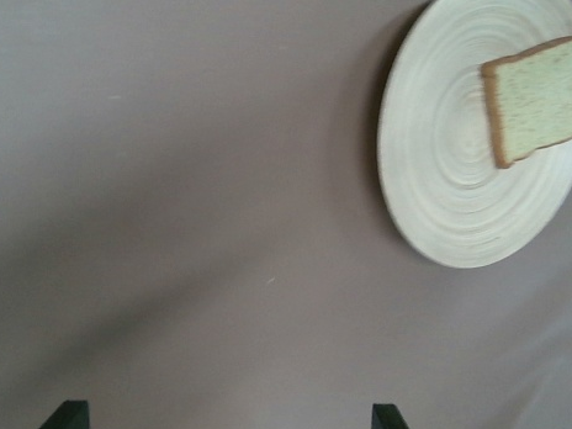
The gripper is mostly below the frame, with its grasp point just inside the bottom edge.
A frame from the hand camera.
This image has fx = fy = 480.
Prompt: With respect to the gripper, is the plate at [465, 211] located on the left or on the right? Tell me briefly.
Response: Easy: right.

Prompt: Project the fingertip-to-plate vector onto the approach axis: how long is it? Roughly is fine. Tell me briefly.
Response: 36 cm ahead.

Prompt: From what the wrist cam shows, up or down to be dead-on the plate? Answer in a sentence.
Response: It's up.

